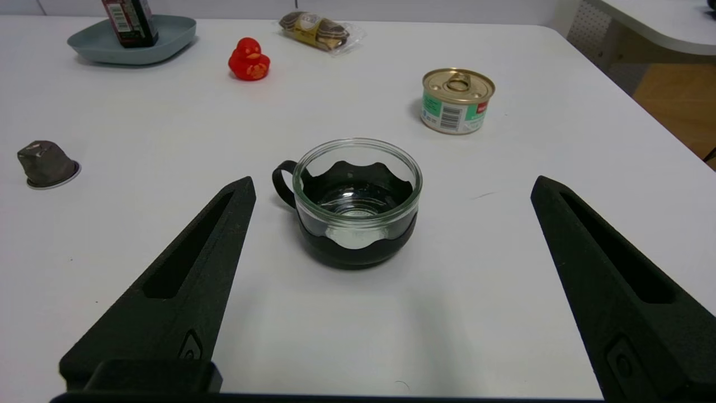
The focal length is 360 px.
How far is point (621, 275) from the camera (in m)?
0.081
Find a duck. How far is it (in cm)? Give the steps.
Pixel: (249, 63)
Opposite edges: (233, 51), (268, 70)
Apparent size = √((268 - 233)² + (70 - 51)²) = 40 px
Physical size ≈ 4.2 cm
Distance = focal length · physical size / apparent size = 360 · 4.2 / 40 = 37.8 cm
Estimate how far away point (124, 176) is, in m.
0.290
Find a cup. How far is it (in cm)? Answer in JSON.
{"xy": [356, 182], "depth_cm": 25.4}
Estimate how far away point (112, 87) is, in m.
0.402
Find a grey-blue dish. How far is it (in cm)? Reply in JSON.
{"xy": [93, 42], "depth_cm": 46.5}
